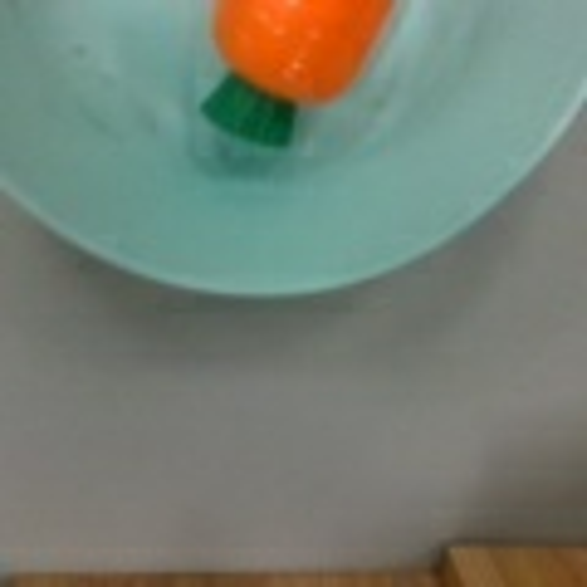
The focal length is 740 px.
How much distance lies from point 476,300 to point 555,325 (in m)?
0.03

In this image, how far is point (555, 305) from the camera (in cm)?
21.4

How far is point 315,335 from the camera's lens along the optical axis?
8.16 inches

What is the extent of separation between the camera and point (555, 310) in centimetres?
21.5

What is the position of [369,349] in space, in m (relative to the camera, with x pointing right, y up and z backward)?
(0.015, -0.009, -0.212)

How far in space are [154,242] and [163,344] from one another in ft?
0.18

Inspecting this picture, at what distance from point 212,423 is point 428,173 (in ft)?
0.32

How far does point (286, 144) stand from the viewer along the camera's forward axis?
0.536ft

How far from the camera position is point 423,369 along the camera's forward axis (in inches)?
8.53

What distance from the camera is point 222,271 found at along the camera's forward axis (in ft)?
0.50

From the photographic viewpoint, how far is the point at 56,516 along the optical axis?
21.9 centimetres

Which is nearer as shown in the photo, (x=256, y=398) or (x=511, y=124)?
(x=511, y=124)

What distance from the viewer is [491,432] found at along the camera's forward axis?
0.23 metres

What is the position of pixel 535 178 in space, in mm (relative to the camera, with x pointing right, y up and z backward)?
(58, 37, -198)

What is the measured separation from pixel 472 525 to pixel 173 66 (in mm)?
167

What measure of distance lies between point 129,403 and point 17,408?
29mm

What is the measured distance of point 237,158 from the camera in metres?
0.18

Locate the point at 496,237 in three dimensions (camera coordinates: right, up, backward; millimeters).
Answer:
(49, 22, -204)

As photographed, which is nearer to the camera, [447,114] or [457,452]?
[447,114]

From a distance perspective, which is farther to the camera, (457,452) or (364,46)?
(457,452)

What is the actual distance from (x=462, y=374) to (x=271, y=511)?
0.237ft
